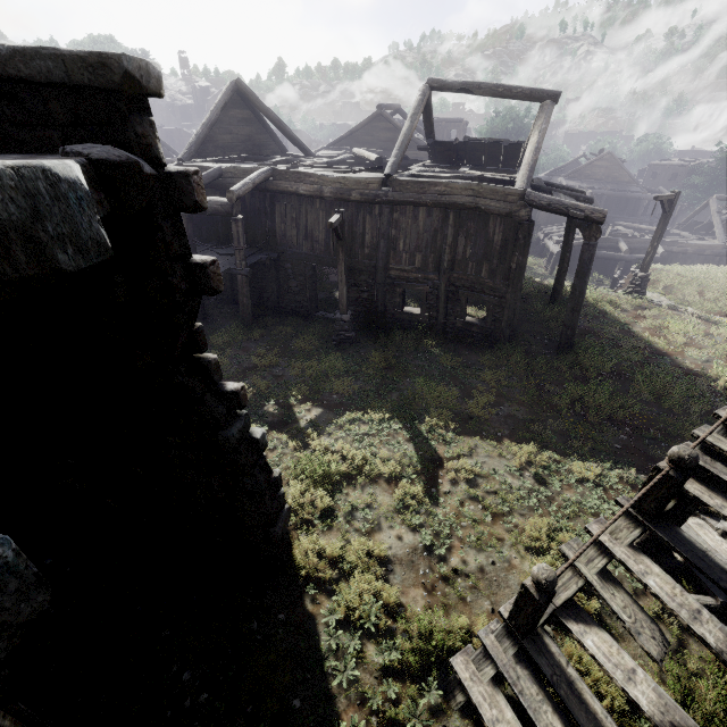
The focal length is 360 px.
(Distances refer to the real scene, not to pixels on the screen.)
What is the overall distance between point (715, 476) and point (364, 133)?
29435 mm

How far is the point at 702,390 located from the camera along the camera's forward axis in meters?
11.2

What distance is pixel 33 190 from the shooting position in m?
1.58

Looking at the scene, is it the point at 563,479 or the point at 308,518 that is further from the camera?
the point at 563,479

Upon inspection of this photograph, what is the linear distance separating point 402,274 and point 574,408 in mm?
7382

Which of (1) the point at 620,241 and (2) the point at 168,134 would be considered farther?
(2) the point at 168,134

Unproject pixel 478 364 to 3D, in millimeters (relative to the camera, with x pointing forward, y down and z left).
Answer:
(12797, 20, -4059)

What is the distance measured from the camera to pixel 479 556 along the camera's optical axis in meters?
6.98

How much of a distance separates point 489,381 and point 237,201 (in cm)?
1055

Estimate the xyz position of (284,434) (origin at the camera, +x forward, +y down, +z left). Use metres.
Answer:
(9.52, 1.86, 2.07)

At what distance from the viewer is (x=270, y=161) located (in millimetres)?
16969

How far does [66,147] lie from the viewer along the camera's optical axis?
2.60 m

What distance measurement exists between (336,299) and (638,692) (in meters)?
15.9

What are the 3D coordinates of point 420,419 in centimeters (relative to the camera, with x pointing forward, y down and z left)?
(1022, 158, -161)

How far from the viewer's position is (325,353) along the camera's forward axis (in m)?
13.4

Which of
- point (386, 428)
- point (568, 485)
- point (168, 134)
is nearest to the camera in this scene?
point (568, 485)

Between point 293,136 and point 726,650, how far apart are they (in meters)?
22.3

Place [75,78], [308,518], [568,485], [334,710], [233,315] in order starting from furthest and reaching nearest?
1. [233,315]
2. [568,485]
3. [308,518]
4. [334,710]
5. [75,78]

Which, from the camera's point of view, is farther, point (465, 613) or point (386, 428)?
point (386, 428)

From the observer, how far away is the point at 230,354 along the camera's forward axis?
43.7ft

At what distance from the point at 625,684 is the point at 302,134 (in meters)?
69.6

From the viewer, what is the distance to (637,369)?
40.4 ft

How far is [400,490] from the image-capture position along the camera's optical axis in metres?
8.08
